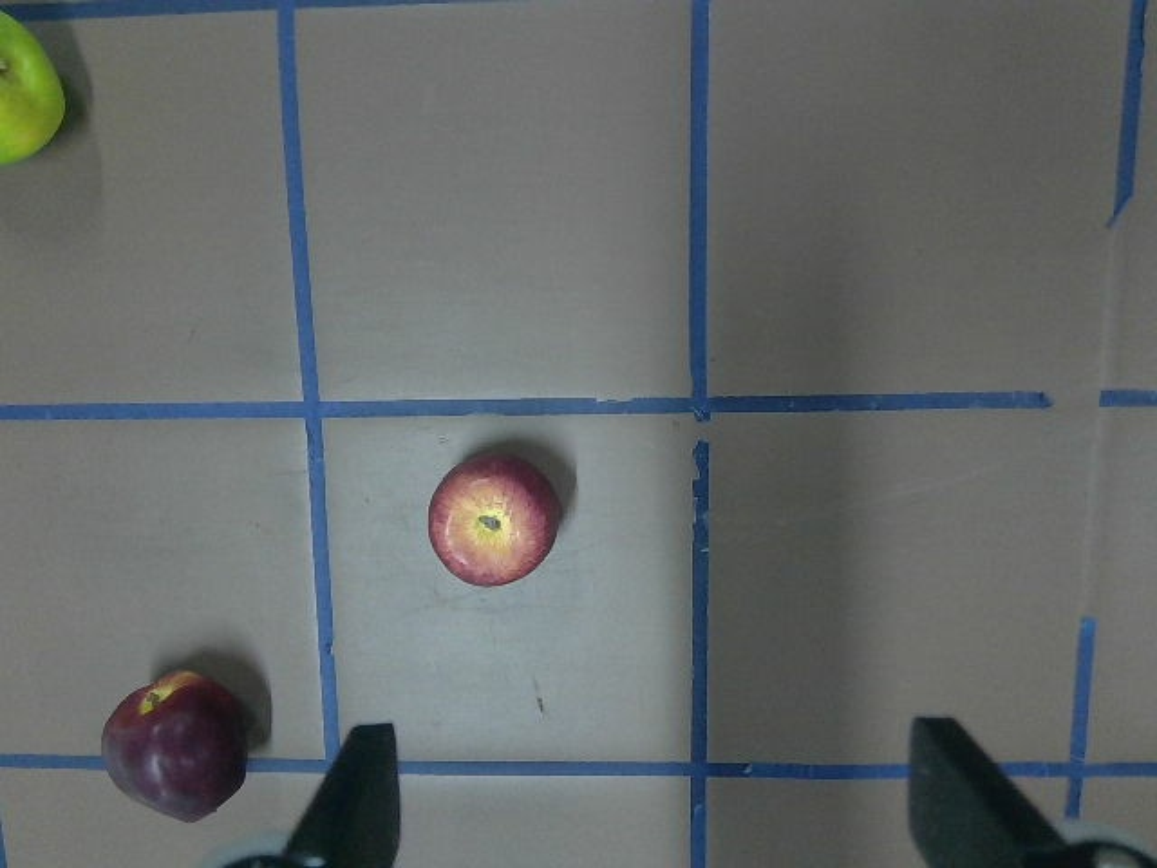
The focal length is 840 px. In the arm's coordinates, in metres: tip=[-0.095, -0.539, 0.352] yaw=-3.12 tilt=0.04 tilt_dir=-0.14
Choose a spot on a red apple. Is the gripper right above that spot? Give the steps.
Red apple: at (494, 521)
Going straight down, the gripper lands at: (629, 467)
Gap right in the image ≈ -0.075 m
Gap up in the image ≈ -0.020 m
Image right, in the arm's axes = (cos(yaw), sin(yaw)) = (cos(-3.12), sin(-3.12)) = (-1.000, -0.022)
Image up, in the arm's axes = (-sin(yaw), cos(yaw)) = (0.022, -1.000)
Move = gap right * image right + gap up * image up = -0.075 * (-1.000, -0.022) + (-0.020) * (0.022, -1.000) = (0.075, 0.022) m
New position = tip + move = (-0.095, -0.539) + (0.075, 0.022) = (-0.020, -0.517) m
Length of the move = sqrt(0.075^2 + 0.022^2) = 0.078 m
Lined up (within 0.02 m)? 0.078 >= 0.02, so no
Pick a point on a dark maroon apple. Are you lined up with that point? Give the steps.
Dark maroon apple: at (176, 749)
Going straight down, the gripper lands at: (629, 467)
Gap right in the image ≈ -0.268 m
Gap up in the image ≈ -0.154 m
Image right, in the arm's axes = (cos(yaw), sin(yaw)) = (cos(-3.12), sin(-3.12)) = (-1.000, -0.022)
Image up, in the arm's axes = (-sin(yaw), cos(yaw)) = (0.022, -1.000)
Move = gap right * image right + gap up * image up = -0.268 * (-1.000, -0.022) + (-0.154) * (0.022, -1.000) = (0.265, 0.160) m
New position = tip + move = (-0.095, -0.539) + (0.265, 0.160) = (0.170, -0.379) m
Length of the move = sqrt(0.265^2 + 0.160^2) = 0.310 m
Lined up (within 0.02 m)? 0.310 >= 0.02, so no
